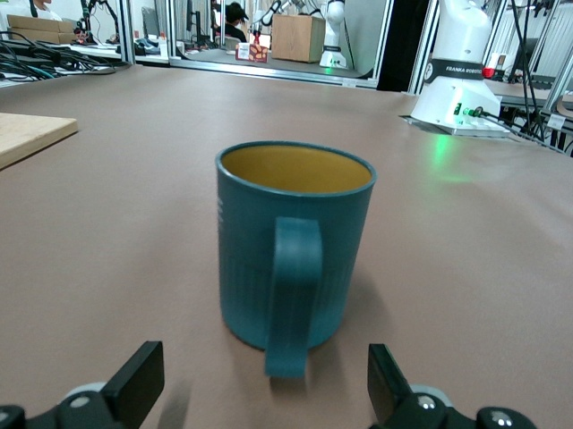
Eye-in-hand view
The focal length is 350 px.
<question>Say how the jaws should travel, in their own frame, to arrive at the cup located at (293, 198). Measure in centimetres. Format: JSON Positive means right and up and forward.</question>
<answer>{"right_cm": 1.2, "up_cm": 7.2, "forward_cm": -1.6}</answer>
